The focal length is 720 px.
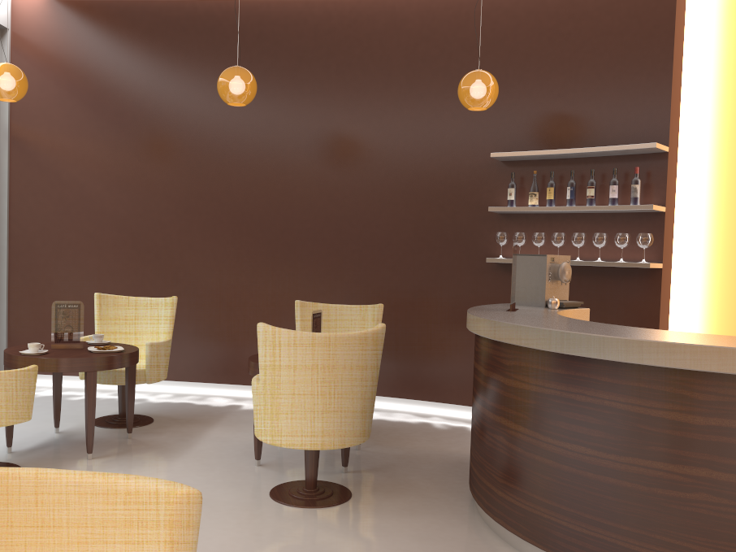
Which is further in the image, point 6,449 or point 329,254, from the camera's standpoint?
point 329,254

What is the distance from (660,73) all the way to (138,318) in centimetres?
457

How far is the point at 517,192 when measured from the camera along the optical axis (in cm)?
614

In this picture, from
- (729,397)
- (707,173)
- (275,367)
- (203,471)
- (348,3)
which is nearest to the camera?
(729,397)

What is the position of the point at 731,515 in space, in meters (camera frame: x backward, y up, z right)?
(-2.73, -0.91, 1.38)

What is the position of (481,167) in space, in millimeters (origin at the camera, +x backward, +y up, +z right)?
(-6284, 943, 981)

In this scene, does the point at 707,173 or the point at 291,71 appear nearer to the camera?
the point at 707,173

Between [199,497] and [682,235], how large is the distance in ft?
19.2

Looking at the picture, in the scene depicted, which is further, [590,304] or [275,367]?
[590,304]

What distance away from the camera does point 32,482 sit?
4.19 feet

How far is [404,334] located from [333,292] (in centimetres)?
78

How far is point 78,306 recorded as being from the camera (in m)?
5.01

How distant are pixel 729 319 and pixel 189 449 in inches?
170

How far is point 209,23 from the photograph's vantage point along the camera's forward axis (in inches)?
273

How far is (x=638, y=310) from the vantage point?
556cm

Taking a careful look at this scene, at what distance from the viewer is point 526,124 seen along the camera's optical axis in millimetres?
6093

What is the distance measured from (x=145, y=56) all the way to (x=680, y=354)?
592 centimetres

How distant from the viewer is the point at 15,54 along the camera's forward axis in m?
7.09

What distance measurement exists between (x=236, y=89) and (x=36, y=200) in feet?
9.88

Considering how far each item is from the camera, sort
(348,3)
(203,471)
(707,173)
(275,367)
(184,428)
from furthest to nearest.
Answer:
(348,3), (707,173), (184,428), (203,471), (275,367)

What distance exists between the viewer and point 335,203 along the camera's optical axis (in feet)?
22.1

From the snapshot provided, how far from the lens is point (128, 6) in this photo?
276 inches

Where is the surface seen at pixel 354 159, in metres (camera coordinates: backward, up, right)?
(-6.69, 1.07, -0.13)
